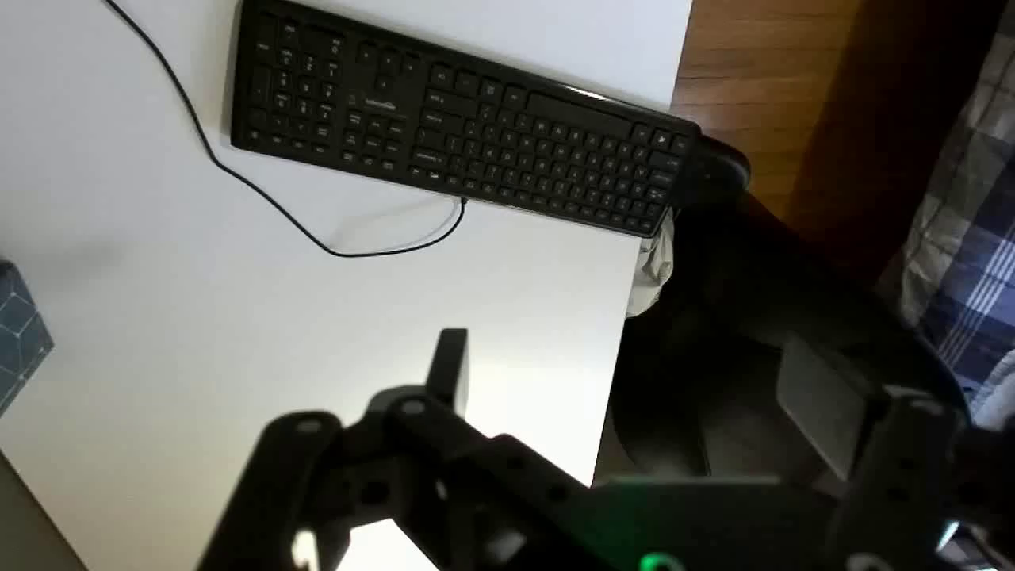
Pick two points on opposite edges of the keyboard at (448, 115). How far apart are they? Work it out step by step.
Real size ~ 44.0 cm
Edge pixels: (236, 68), (680, 168)
Size in the image = sqrt((680 - 236)**2 + (168 - 68)**2) = 455 px
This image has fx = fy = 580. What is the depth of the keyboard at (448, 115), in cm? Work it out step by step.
Depth = focal length * real size / size in the image = 580 * 44.0 / 455 = 56.1 cm
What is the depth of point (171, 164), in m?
0.551
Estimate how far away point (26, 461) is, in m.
0.736
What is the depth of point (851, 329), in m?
0.774
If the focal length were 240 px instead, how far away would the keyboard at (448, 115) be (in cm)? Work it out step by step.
Depth = focal length * real size / size in the image = 240 * 44.0 / 455 = 23.2 cm
